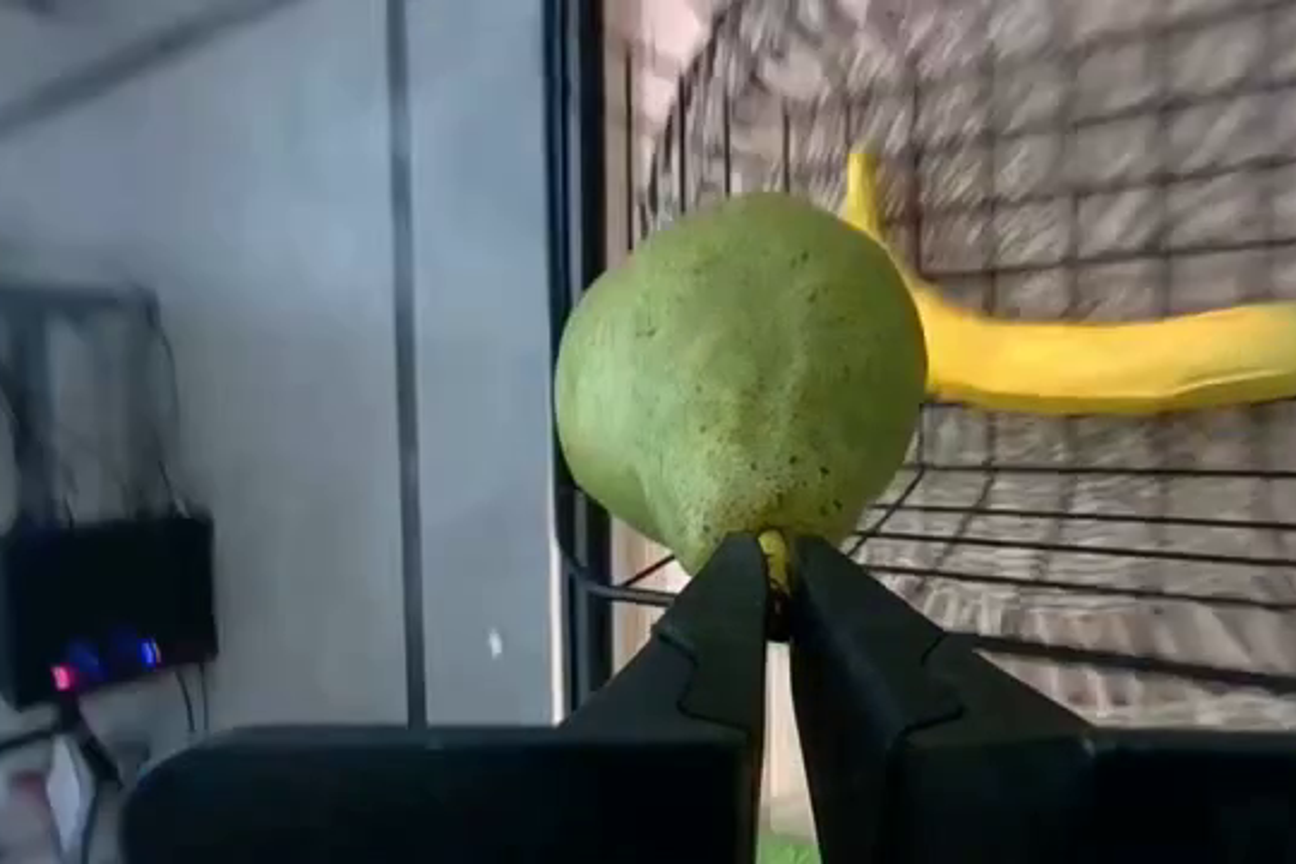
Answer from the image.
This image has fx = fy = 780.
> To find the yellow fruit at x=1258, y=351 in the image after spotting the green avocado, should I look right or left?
Right.
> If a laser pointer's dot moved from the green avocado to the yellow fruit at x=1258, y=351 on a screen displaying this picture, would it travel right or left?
Right.
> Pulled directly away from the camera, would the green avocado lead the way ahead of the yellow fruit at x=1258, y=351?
No.
